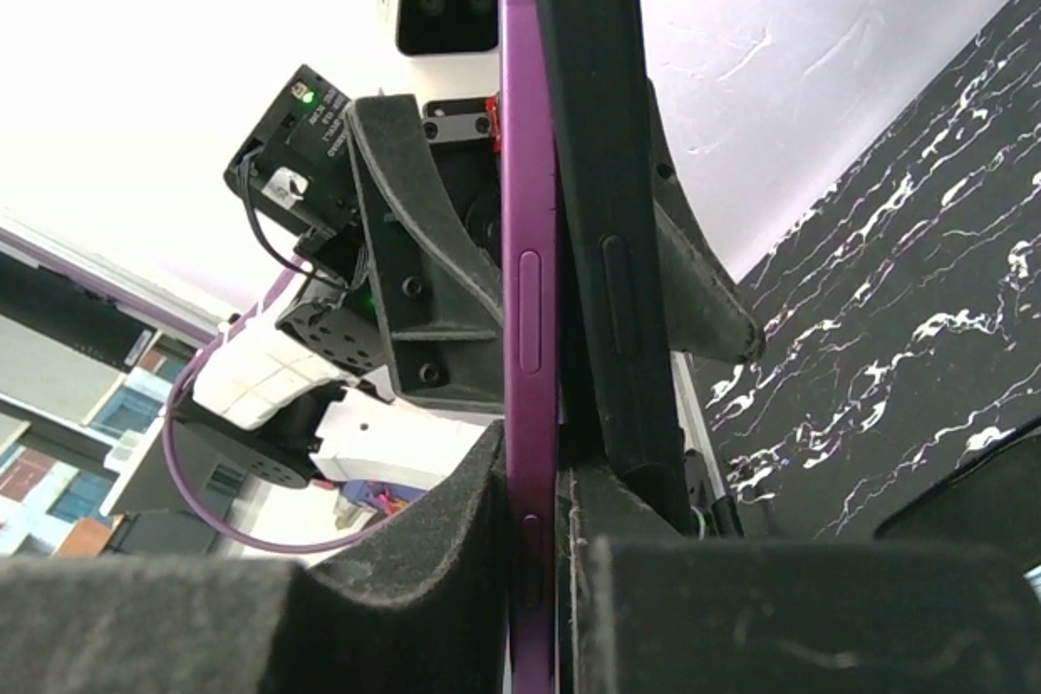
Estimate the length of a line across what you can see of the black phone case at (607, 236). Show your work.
Physical span ~ 1.2 cm
Opposite edges: (569, 241), (654, 230)
Span in the image = sqrt((654 - 569)**2 + (241 - 230)**2) = 86 px
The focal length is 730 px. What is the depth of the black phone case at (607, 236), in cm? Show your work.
Distance = focal length * physical span / span in the image = 730 * 1.2 / 86 = 10.2 cm
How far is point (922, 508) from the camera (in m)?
0.442
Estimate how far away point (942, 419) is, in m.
0.465
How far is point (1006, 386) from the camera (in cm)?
43.9
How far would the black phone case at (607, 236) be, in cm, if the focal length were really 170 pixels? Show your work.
Distance = focal length * physical span / span in the image = 170 * 1.2 / 86 = 2.4 cm
